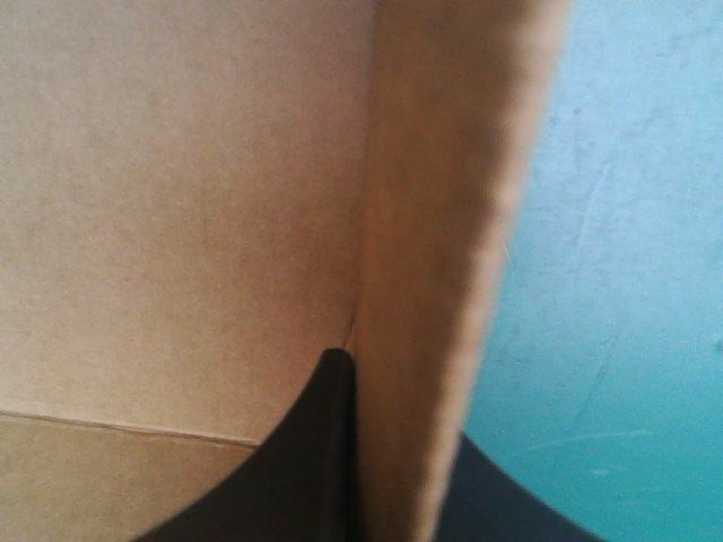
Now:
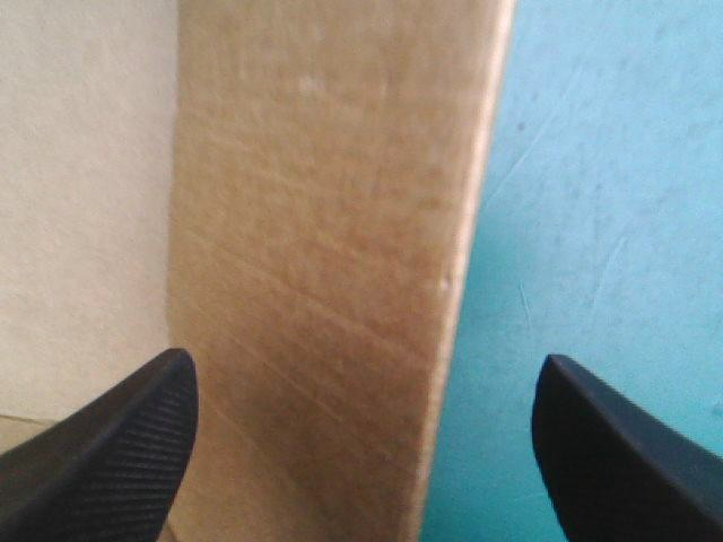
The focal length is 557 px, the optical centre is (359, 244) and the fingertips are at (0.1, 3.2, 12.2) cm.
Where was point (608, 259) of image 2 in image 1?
[592, 190]
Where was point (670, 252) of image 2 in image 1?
[659, 178]
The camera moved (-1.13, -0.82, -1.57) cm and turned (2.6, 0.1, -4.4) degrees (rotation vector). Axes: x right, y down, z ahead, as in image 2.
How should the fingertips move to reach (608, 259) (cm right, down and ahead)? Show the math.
Same point in image 1: (592, 190)
Lens distortion: small
Corrected for the turn = (592, 190) rotated by (-2.6, -0.1, 4.4) degrees = (593, 233)
Disparity in y = 233 - 259 = -26 px
Pixels from centre = 233 - 244 = -11 px
Depth = (focal length · move down - pixels from centre · move ahead) / disparity = (557 · (-0.82) - (-11) · (-1.57)) / (-26) = (-456.74 - 17.27) / (-26) = -474.01 / (-26) = 18.2 cm
Right of the camera = (x - centre x) · depth / focal length = (608 - 359) · 18.2 / 557 = 8.1 cm
Down from the camera = (y - centre y) · depth / focal length = (259 - 244) · 18.2 / 557 = 0.5 cm
From the fingertips = (right, down, depth) - fingertips = (8.1, 0.5, 18.2) - (0.1, 3.2, 12.2) = (8.0, -2.7, 6.0) cm
Between the fingers? no
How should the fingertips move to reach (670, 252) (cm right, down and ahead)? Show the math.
Same point in image 1: (659, 178)
Lens distortion: small
Corrected for the turn = (659, 178) rotated by (-2.6, -0.1, 4.4) degrees = (660, 227)
Disparity in y = 227 - 252 = -25 px
Pixels from centre = 227 - 244 = -17 px
Depth = (focal length · move down - pixels from centre · move ahead) / disparity = (557 · (-0.82) - (-17) · (-1.57)) / (-25) = (-456.74 - 26.69) / (-25) = -483.43 / (-25) = 19.3 cm
Right of the camera = (x - centre x) · depth / focal length = (670 - 359) · 19.3 / 557 = 10.8 cm
Down from the camera = (y - centre y) · depth / focal length = (252 - 244) · 19.3 / 557 = 0.3 cm
From the fingertips = (right, down, depth) - fingertips = (10.8, 0.3, 19.3) - (0.1, 3.2, 12.2) = (10.7, -2.9, 7.1) cm
Between the fingers? no
